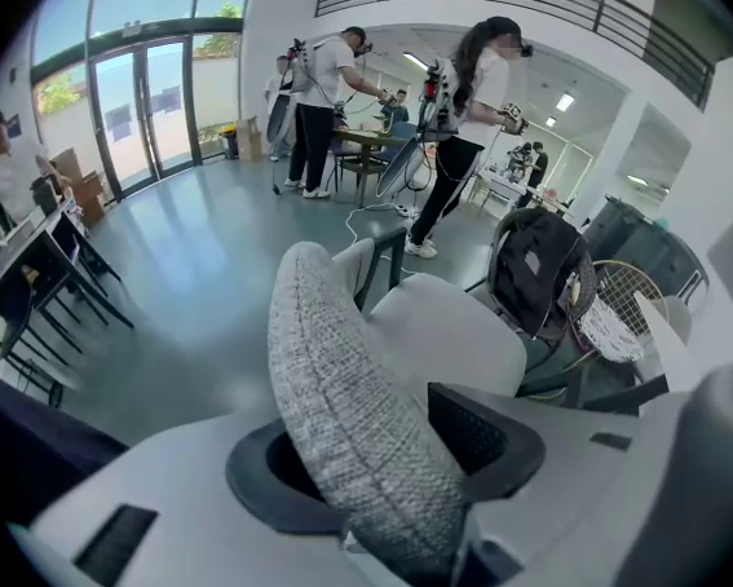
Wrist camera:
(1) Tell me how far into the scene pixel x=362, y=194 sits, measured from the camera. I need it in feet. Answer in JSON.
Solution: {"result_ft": 5.8}
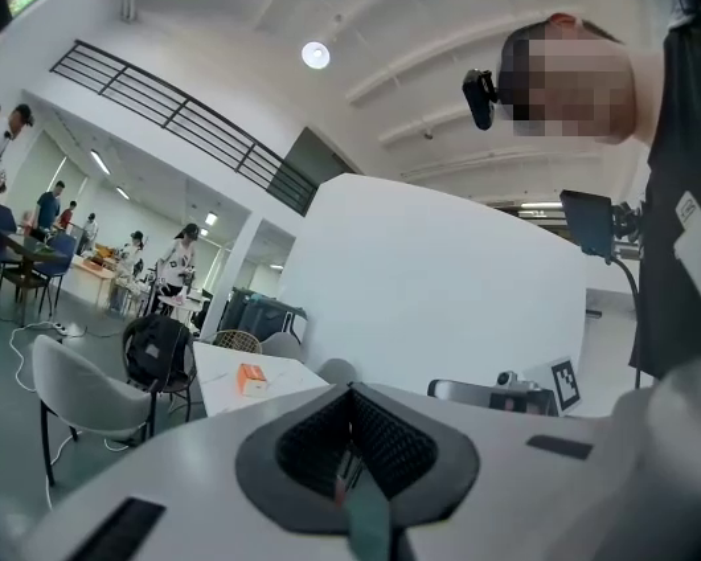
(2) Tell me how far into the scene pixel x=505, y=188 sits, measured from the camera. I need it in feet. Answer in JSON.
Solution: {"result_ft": 15.5}
